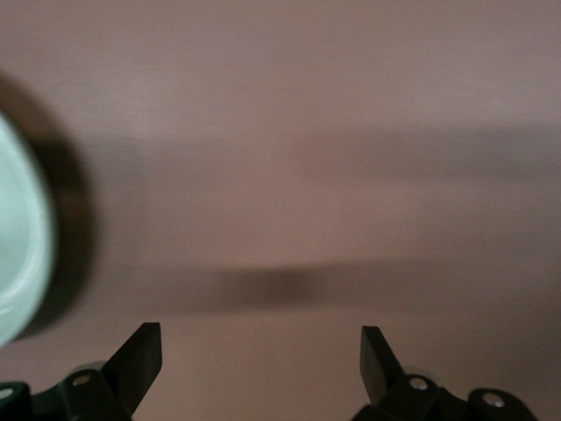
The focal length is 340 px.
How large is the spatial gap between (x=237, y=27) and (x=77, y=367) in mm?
256

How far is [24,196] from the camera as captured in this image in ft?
0.688

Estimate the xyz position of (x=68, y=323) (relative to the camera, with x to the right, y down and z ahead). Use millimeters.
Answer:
(-151, 77, 237)

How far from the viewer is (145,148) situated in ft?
0.679

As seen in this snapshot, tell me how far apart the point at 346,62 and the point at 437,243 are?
122 millimetres

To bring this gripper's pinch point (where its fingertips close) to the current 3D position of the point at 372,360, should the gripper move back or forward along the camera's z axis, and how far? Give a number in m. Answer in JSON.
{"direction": "back", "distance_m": 0.035}

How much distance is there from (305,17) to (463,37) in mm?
87

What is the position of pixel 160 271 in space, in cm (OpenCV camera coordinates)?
(-8.1, 3.8, 22.5)

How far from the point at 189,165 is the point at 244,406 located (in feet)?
0.581

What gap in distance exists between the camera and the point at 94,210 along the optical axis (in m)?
0.217

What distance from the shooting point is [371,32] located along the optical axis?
0.611 ft

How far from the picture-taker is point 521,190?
0.662 ft

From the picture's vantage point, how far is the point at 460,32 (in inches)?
7.24

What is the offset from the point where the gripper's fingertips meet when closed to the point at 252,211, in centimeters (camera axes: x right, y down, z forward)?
(-0.9, -6.4, 4.9)

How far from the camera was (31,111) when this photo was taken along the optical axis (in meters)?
0.204

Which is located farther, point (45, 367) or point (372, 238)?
point (45, 367)

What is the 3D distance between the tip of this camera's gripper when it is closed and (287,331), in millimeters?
70

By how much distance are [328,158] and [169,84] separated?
103mm

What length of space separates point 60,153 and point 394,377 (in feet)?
0.724

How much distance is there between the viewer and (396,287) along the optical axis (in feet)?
0.721

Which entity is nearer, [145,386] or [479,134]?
[145,386]

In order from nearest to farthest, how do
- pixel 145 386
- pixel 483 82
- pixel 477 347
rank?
pixel 145 386 → pixel 483 82 → pixel 477 347

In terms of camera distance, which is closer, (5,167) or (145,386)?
(145,386)

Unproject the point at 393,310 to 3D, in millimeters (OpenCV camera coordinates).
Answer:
(73, 64, 224)

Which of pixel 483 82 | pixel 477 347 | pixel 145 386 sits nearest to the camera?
pixel 145 386

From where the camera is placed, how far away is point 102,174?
0.211 meters

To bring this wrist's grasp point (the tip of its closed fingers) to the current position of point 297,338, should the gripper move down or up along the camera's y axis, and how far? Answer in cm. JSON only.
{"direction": "down", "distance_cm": 2.2}
